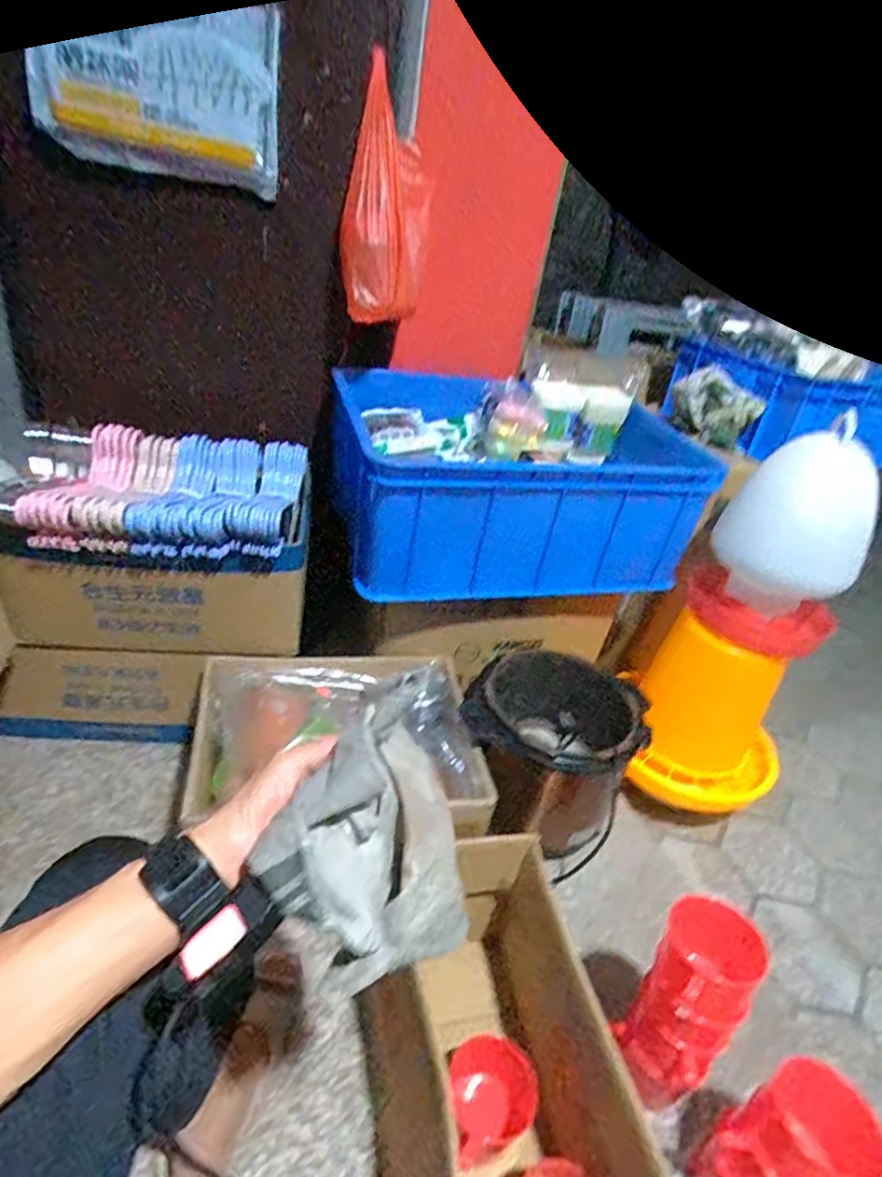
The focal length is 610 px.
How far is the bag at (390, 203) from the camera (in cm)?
96.6
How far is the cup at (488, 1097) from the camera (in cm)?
72.3
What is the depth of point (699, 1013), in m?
0.646
